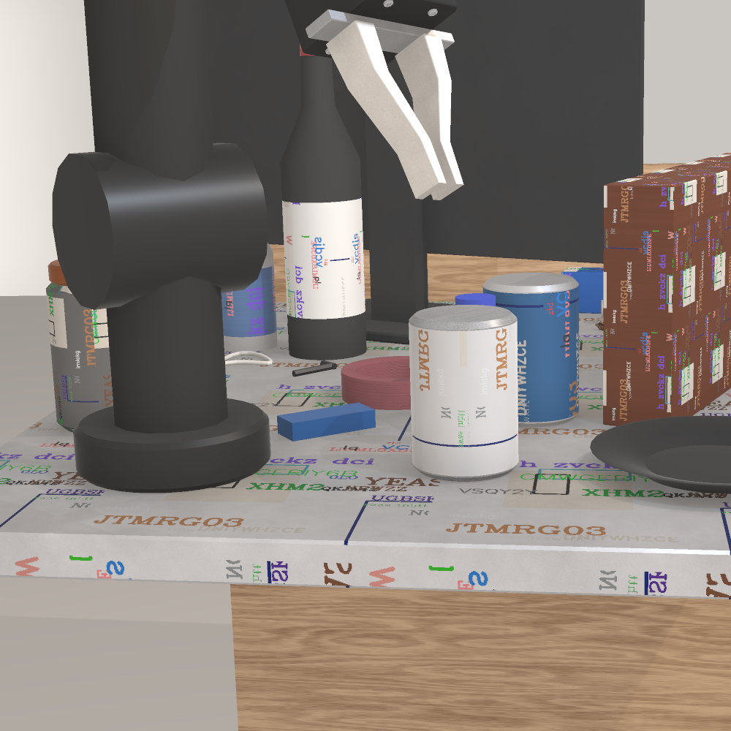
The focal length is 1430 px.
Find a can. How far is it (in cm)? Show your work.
Location: (464, 392)
Opposite edges: (462, 305), (464, 481)
Apparent size = sqrt((464 - 462)**2 + (481 - 305)**2) = 176 px
Actual size ~ 12.3 cm
Depth = focal length * actual size / apparent size = 1430 * 12.3 / 176 = 99.9 cm
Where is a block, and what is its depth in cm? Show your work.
Location: (326, 421)
Opposite edges: (278, 429), (374, 414)
Apparent size = sqrt((374 - 278)**2 + (429 - 414)**2) = 97 px
Actual size ~ 7.6 cm
Depth = focal length * actual size / apparent size = 1430 * 7.6 / 97 = 112.0 cm
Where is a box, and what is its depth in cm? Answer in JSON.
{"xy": [667, 292], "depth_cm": 105.2}
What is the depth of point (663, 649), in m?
1.73
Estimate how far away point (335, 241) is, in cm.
133.8
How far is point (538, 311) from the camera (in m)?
1.08
